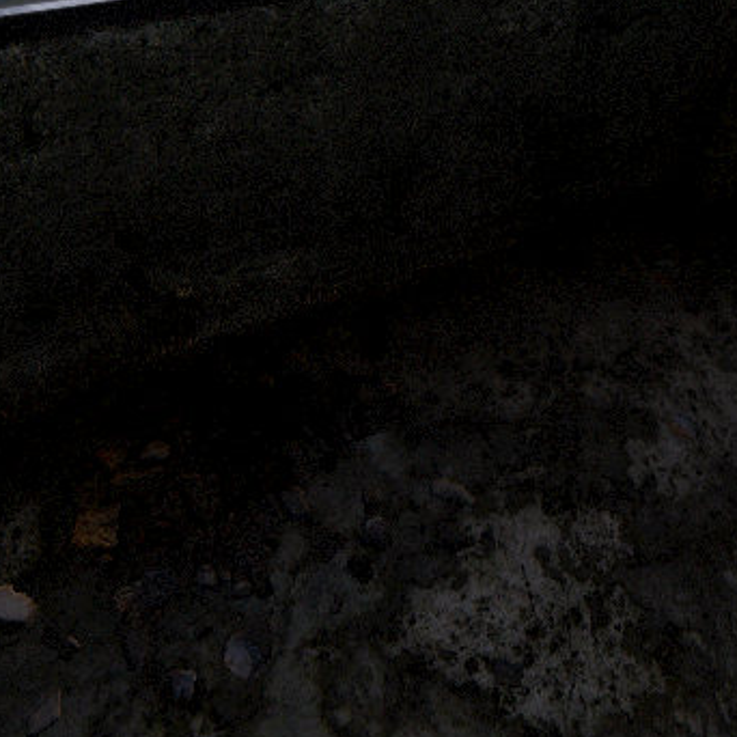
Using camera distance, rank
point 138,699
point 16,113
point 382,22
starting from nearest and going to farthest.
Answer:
1. point 16,113
2. point 382,22
3. point 138,699

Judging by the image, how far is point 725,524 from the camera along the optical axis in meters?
4.48

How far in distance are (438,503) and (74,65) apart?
10.4 feet

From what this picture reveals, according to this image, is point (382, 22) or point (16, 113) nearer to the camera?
point (16, 113)

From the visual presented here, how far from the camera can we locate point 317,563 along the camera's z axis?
427 cm

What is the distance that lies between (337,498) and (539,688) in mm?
1505

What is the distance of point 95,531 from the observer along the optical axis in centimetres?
420

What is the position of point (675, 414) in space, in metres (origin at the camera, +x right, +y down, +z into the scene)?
(2.18, 0.29, 4.88)

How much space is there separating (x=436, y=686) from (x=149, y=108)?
328cm

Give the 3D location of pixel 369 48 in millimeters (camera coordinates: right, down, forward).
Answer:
(9, -1698, 3408)

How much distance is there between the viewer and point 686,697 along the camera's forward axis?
3946mm

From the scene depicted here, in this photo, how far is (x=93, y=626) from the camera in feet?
13.3

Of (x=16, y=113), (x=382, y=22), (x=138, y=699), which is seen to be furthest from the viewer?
(x=138, y=699)

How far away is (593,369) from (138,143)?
11.5 ft

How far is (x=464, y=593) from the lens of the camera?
4.20 metres

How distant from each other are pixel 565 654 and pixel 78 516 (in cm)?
286

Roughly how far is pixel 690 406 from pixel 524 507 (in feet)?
5.01

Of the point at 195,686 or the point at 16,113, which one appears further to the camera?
the point at 195,686

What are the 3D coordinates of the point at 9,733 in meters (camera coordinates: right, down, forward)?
(-1.71, 1.70, 3.78)

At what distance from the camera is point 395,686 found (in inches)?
155

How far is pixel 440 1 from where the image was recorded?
11.0ft

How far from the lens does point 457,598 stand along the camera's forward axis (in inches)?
165
